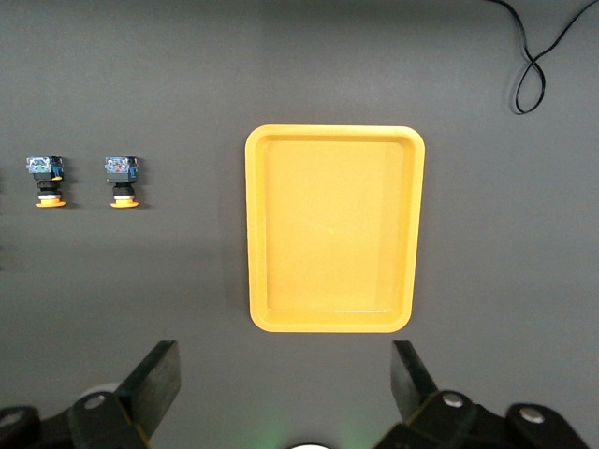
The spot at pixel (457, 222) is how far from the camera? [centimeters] 58.7 cm.
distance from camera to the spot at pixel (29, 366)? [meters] 0.650 m.
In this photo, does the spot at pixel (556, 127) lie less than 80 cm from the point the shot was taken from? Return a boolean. True
